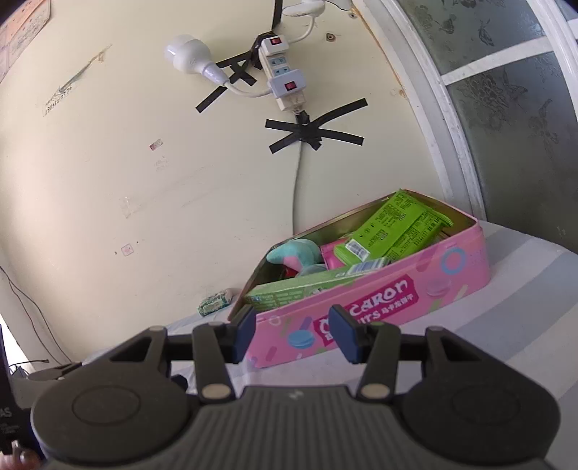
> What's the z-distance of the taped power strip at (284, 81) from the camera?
around 41.7 cm
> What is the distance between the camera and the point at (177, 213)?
around 53.3 cm
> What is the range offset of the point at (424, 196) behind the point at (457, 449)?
around 35.2 cm
